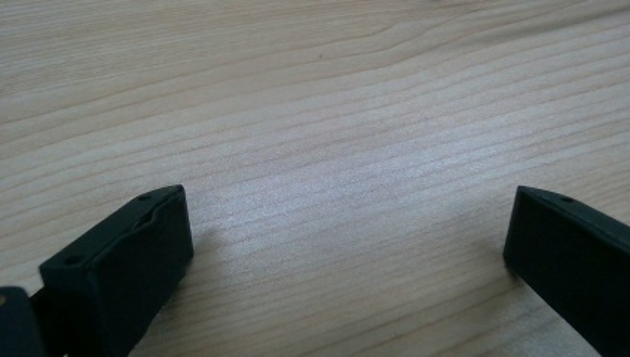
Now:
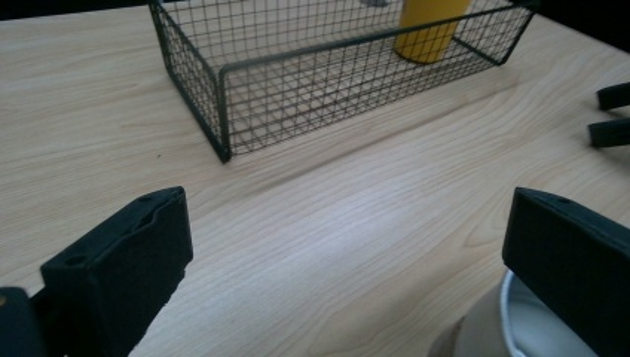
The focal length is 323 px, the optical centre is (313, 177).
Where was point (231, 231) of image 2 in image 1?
[443, 94]
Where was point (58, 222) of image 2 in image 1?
[186, 37]
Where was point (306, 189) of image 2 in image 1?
[573, 52]
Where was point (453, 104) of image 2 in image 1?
out of view
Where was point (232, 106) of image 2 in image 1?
out of view
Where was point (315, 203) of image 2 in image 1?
[592, 76]
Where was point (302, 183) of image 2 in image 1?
[564, 41]
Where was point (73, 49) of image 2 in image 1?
out of view
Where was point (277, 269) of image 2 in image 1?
[529, 173]
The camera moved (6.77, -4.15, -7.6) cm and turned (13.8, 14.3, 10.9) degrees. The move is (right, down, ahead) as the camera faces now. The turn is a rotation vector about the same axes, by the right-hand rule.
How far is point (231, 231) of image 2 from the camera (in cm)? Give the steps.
Match in image 1: (443, 94)
Lens distortion: small
Without the rotation = (443, 94) rotated by (-13.8, -14.3, -10.9) degrees = (344, 162)
Shift in x = 344 − 231 = 113 px
Pixels from centre = 344 − 313 = 31 px
Depth = (focal length × move right − pixels from centre × move ahead) / shift = (323 × 6.77 − 31 × (-7.6)) / 113 = (2186.71 − (-235.6)) / 113 = 2422.31 / 113 = 21.4 cm
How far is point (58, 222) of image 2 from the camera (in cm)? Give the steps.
Match in image 1: (186, 37)
Lens distortion: small
Without the rotation = (186, 37) rotated by (-13.8, -14.3, -10.9) degrees = (74, 144)
Shift in y = 144 − 222 = -78 px
Pixels from centre = 144 − 177 = -33 px
Depth = (focal length × move down − pixels from centre × move ahead) / shift = (323 × (-4.15) − (-33) × (-7.6)) / (-78) = (-1340.45 − 250.8) / (-78) = -1591.25 / (-78) = 20.4 cm
